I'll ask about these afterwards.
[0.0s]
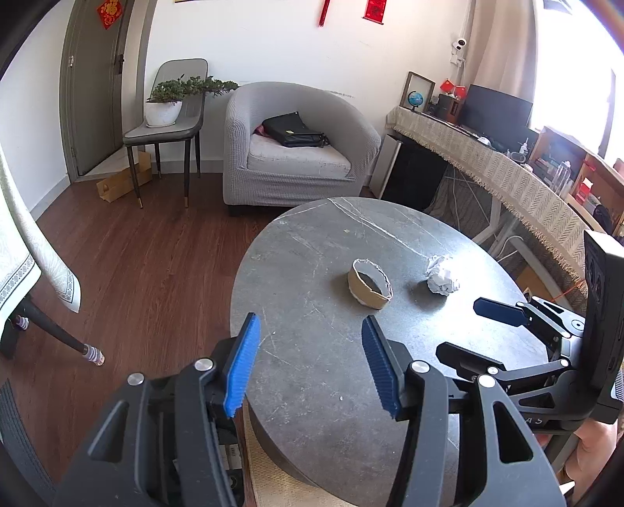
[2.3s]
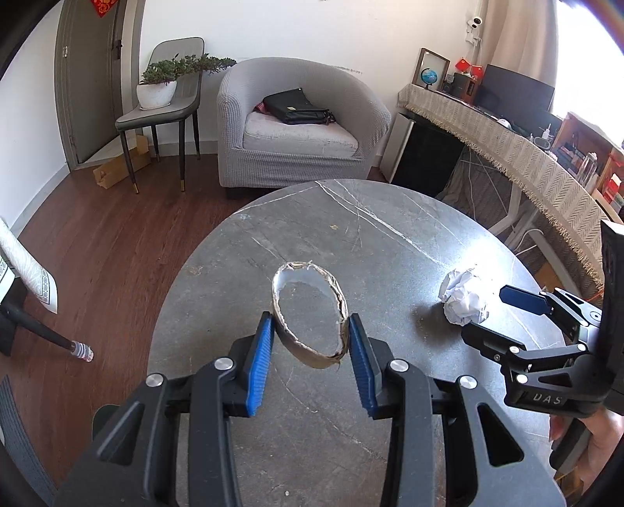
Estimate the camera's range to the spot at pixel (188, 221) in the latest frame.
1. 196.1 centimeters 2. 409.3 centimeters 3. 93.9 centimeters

3. 93.9 centimeters

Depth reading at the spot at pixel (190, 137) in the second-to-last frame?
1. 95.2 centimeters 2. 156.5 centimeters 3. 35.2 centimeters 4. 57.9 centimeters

1. 95.2 centimeters

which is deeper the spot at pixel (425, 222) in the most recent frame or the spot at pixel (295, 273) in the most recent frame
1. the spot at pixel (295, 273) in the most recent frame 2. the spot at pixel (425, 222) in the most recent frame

2. the spot at pixel (425, 222) in the most recent frame

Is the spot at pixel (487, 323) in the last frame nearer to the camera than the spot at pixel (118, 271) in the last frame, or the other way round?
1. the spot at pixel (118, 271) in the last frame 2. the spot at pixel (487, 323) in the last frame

2. the spot at pixel (487, 323) in the last frame

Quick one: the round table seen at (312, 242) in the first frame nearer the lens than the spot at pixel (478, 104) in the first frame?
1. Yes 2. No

1. Yes

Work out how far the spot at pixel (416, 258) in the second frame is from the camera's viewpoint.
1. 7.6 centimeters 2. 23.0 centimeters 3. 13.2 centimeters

2. 23.0 centimeters

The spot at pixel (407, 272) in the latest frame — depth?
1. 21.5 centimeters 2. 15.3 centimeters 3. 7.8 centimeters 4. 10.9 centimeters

1. 21.5 centimeters

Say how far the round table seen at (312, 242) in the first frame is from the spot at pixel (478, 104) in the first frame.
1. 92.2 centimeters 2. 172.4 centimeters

2. 172.4 centimeters

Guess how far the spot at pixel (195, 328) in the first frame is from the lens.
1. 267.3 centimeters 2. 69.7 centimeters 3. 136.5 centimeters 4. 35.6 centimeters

2. 69.7 centimeters

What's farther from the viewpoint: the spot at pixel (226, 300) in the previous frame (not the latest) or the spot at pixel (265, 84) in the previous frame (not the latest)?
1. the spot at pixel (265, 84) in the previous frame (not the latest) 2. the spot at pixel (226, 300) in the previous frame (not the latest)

1. the spot at pixel (265, 84) in the previous frame (not the latest)

